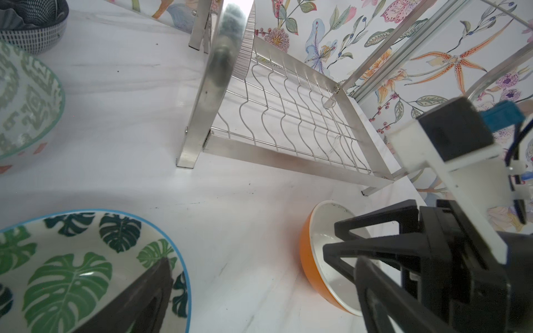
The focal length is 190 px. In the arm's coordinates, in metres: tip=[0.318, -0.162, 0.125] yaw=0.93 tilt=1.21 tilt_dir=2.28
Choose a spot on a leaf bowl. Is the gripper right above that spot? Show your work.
Leaf bowl: pixel (66, 270)
Going straight down, the gripper lands at: (198, 295)
Error right in the picture ≈ -0.099 m
Error up in the picture ≈ 0.009 m
Picture right, in the arm's axes = (cos(yaw), sin(yaw)) = (cos(0.93), sin(0.93)) = (0.598, 0.802)
Picture up, in the arm's axes = (-sin(yaw), cos(yaw)) = (-0.802, 0.598)
Move = error right * picture right + error up * picture up = -0.099 * (0.598, 0.802) + 0.009 * (-0.802, 0.598) = (-0.066, -0.074) m
New position = tip + move = (0.318, -0.162) + (-0.066, -0.074) = (0.252, -0.236) m
Length of the move = sqrt((-0.066)^2 + (-0.074)^2) = 0.099 m
Lined up (within 0.02 m)? 0.099 >= 0.02, so no
